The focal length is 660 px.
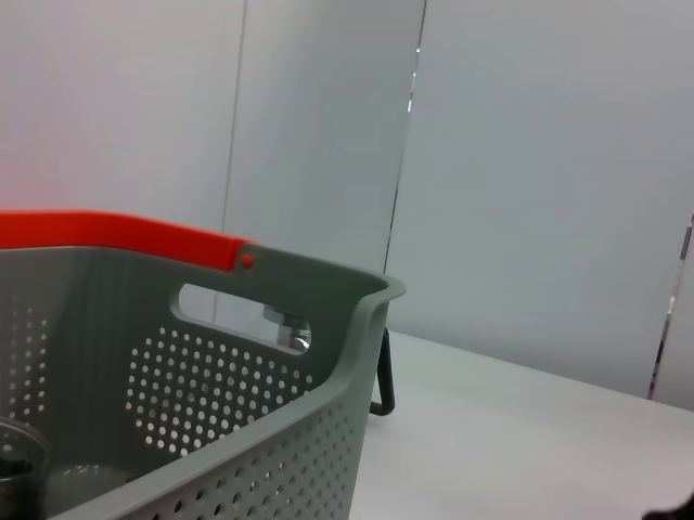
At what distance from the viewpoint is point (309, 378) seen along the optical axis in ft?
1.34

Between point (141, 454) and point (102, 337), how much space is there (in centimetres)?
8.8

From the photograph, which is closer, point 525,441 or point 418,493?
point 418,493

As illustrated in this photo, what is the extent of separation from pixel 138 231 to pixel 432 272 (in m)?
0.57

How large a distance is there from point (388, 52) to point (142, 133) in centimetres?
44.9

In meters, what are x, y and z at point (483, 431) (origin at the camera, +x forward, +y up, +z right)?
(0.652, -0.164, 0.141)

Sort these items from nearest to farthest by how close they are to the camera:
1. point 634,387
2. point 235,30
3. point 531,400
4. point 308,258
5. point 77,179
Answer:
point 308,258, point 77,179, point 235,30, point 531,400, point 634,387

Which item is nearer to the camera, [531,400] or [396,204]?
[531,400]

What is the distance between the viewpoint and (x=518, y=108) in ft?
2.94

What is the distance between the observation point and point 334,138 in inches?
31.46

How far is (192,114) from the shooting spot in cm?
57.4

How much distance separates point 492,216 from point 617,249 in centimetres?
16.6

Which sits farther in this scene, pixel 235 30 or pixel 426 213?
pixel 426 213

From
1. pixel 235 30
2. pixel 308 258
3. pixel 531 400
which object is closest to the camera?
pixel 308 258

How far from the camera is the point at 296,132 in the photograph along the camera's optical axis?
28.56 inches

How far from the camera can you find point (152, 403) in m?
0.47

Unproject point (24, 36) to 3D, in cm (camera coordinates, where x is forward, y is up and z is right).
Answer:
(42.5, 14.6, -20.0)

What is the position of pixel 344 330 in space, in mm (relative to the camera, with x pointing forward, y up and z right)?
(392, -40, 3)

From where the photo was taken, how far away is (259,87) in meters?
0.65

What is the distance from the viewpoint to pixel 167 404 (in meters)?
0.46

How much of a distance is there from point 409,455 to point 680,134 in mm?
553

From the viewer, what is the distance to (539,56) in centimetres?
88.2

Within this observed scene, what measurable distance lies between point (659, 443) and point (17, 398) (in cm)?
60.0
